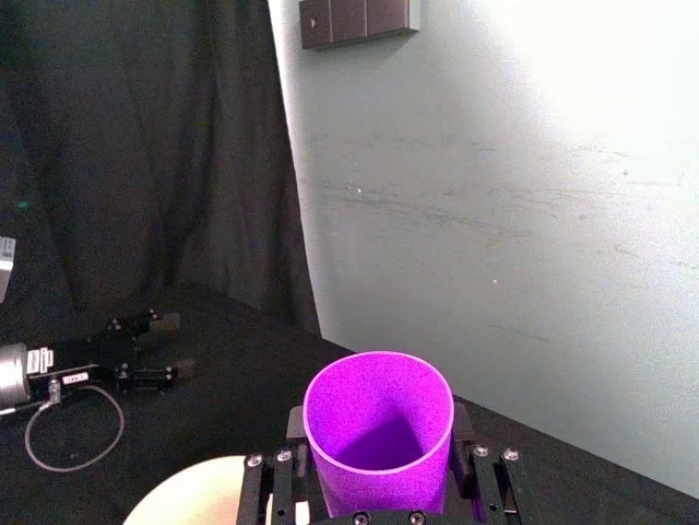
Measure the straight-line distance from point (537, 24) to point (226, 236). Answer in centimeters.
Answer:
73.3cm
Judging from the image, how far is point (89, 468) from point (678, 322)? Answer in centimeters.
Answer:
77.3cm
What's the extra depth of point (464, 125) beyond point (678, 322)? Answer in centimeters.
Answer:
12.8cm
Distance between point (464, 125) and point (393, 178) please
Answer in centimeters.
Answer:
18.0cm
